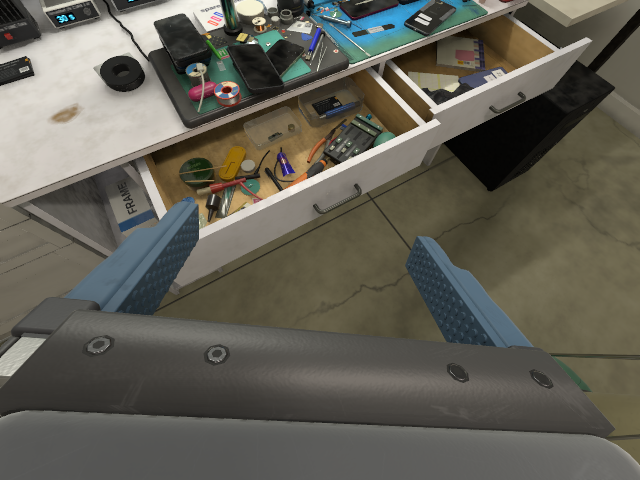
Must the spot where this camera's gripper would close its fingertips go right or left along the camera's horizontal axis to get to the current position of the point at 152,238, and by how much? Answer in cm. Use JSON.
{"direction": "left", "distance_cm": 5.6}

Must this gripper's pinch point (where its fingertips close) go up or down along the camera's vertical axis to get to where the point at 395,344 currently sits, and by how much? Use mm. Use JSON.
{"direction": "down", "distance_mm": 25}

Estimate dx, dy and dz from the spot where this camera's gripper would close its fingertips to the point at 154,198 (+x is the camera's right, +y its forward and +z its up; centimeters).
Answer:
(-32.6, 43.3, 8.1)

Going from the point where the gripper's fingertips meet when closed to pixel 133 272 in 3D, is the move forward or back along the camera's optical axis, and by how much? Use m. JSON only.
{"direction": "back", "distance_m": 0.062}

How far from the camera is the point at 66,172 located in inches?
22.02

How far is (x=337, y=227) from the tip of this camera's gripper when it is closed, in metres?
1.227

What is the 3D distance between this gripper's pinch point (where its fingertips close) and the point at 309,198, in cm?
47.5

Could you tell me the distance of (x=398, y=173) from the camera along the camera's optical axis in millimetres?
759

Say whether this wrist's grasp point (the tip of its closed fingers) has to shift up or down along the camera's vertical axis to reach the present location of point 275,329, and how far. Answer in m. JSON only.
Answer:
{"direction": "down", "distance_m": 0.021}

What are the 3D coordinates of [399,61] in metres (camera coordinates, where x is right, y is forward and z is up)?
(0.249, 0.916, 0.558)

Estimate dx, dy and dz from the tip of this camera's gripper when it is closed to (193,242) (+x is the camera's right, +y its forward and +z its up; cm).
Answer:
(-5.5, -1.3, -0.3)

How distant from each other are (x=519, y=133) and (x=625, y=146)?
3.200 ft

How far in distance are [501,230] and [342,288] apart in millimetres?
814

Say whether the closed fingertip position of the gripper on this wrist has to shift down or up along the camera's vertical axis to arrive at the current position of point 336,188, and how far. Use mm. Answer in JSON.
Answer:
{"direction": "up", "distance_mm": 112}

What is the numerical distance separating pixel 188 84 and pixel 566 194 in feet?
5.740

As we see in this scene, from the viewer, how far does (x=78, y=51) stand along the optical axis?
705 mm

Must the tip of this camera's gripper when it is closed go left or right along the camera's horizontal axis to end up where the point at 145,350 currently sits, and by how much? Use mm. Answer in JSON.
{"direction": "left", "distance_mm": 27}

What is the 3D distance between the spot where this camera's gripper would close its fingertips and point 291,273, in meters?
1.140

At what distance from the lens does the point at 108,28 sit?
744 mm

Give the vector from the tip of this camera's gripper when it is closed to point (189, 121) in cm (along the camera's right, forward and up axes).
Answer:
(-26.2, 44.6, 24.1)
